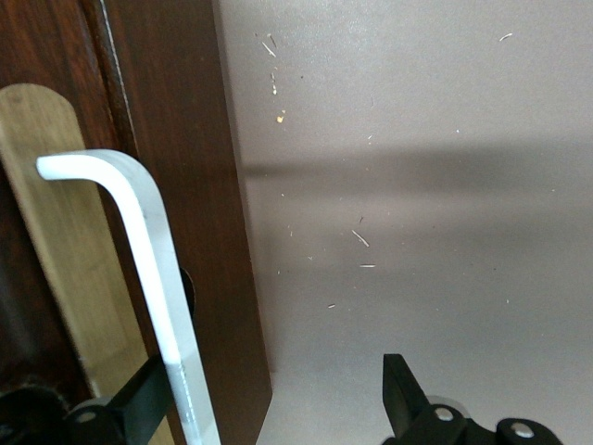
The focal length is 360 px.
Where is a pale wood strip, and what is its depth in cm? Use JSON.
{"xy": [55, 241], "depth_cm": 11.4}
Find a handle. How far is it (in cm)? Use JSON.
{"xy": [148, 269], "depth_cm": 11.5}
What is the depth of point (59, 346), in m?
0.118
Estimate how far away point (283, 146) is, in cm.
25.3
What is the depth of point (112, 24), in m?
0.137
